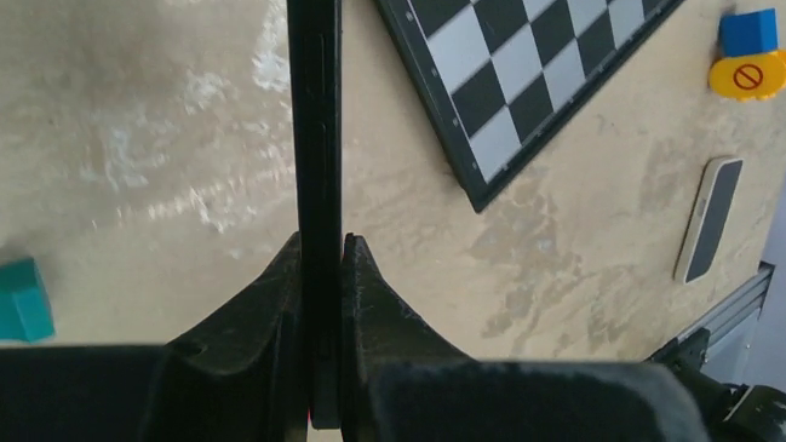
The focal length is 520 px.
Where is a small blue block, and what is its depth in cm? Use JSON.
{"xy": [746, 29], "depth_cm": 47.0}
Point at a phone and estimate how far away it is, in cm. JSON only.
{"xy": [713, 200], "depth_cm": 57.0}
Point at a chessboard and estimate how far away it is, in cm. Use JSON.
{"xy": [514, 42], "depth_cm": 30.6}
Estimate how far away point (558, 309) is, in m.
0.469
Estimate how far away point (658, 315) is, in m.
0.607
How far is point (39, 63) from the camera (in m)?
0.196
